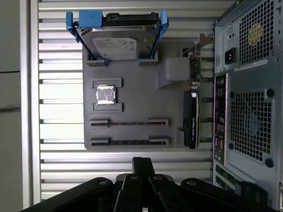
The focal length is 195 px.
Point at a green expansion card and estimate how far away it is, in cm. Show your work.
Position in the image: (193, 107)
Endpoints: (191, 148), (192, 48)
Apparent size = sqrt((192 - 191)^2 + (148 - 48)^2) = 100 px
Physical size ≈ 15.8 cm
Distance from the camera = focal length * physical size / apparent size = 195 * 15.8 / 100 = 30.8 cm
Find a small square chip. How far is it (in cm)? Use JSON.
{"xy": [106, 94], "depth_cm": 35.9}
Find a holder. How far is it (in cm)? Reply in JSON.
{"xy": [133, 97], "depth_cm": 37.0}
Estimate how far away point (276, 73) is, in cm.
21.4
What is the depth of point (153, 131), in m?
0.370
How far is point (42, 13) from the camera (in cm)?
37.8
